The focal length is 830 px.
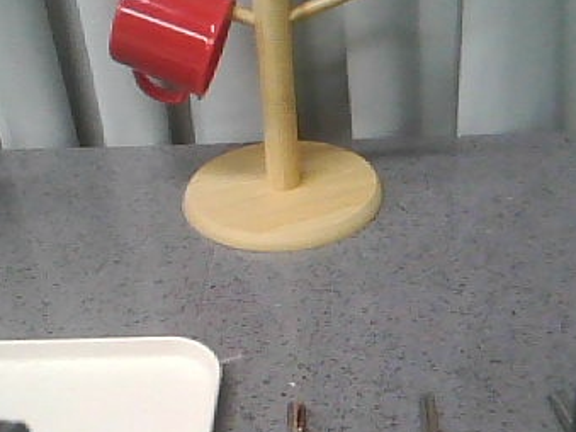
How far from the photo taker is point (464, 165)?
66.3cm

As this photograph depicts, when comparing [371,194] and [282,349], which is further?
[371,194]

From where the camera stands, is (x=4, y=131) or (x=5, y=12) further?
(x=4, y=131)

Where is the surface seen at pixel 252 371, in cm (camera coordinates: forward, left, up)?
(47.0, 2.0, -8.8)

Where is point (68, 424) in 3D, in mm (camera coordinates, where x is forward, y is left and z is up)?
(440, 116, -110)

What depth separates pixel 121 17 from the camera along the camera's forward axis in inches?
21.49

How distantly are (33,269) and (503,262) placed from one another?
315 millimetres

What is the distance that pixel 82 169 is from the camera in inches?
27.38

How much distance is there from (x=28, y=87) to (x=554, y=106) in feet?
1.45

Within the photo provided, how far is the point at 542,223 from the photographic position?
58.4 cm

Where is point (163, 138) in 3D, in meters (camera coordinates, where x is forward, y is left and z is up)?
(0.741, 0.109, 0.068)

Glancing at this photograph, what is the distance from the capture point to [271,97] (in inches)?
23.37

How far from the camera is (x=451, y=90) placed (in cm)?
70.2

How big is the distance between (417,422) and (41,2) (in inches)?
18.64

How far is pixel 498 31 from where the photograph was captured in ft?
2.17

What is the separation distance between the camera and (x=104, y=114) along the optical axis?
728 mm

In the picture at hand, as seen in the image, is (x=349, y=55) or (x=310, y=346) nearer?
(x=310, y=346)

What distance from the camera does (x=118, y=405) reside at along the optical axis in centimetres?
44.9

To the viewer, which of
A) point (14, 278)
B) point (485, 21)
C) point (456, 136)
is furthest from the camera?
point (456, 136)

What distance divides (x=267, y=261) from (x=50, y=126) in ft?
0.91

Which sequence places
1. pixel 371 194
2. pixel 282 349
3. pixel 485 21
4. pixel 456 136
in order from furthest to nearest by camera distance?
pixel 456 136 > pixel 485 21 > pixel 371 194 > pixel 282 349

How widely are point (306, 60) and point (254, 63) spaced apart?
46mm

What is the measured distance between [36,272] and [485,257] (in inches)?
11.83
